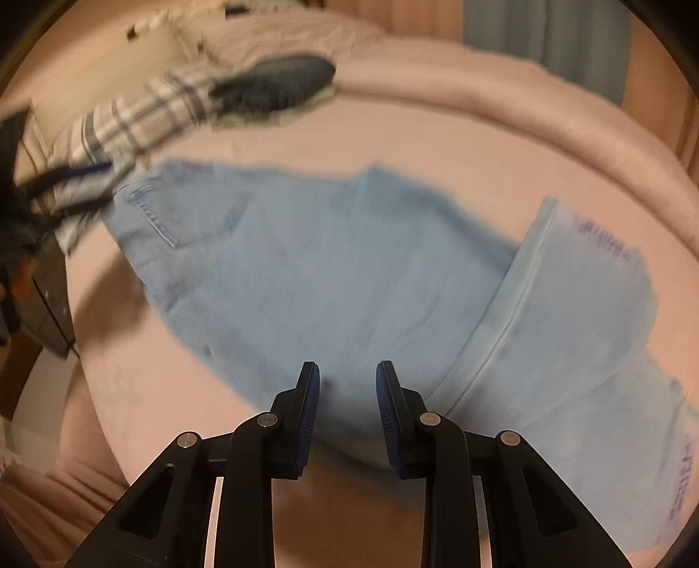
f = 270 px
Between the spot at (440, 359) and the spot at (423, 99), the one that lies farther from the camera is the spot at (423, 99).
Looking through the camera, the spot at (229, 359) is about 16.5 cm away.
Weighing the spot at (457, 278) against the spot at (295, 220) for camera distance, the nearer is the spot at (457, 278).
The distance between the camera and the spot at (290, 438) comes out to 7.3 cm.
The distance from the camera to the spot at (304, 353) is 16.1 cm.
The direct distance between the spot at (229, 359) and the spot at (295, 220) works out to 12.4 cm.
